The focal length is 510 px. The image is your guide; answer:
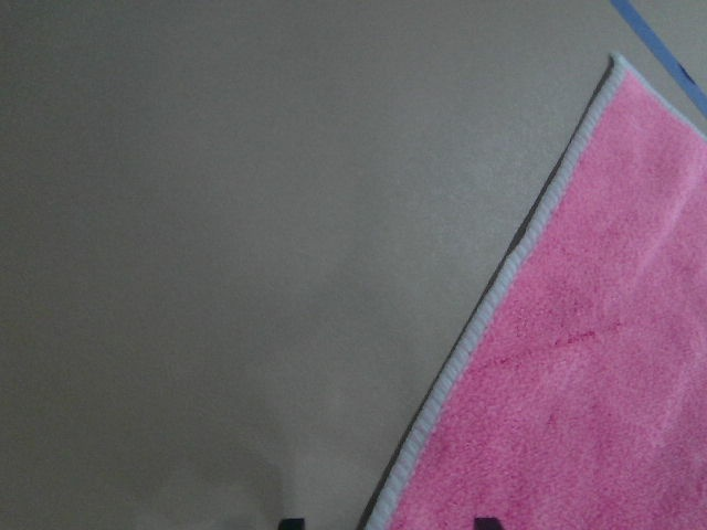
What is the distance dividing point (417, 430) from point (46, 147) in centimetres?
15.2

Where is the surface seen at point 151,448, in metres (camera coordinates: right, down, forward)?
(-0.061, 0.055, 0.154)

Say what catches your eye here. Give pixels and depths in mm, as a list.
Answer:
- towel (597, 364): 215 mm

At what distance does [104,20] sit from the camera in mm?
162

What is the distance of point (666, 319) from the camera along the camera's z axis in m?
0.23

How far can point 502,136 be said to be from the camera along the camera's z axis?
213mm

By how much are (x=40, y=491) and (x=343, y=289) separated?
0.353 feet

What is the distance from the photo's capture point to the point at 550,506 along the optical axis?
20.0 centimetres

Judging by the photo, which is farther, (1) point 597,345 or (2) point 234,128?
(1) point 597,345

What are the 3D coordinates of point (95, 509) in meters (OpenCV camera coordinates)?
(-0.074, 0.070, 0.147)

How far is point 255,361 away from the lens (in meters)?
0.17

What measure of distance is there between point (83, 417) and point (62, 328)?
27mm

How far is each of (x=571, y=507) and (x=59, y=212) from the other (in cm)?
21.3

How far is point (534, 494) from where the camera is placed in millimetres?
198

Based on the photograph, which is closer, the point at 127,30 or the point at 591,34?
the point at 127,30

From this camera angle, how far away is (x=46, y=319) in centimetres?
14.8

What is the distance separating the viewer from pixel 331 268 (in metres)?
0.18

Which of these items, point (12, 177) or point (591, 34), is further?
point (591, 34)
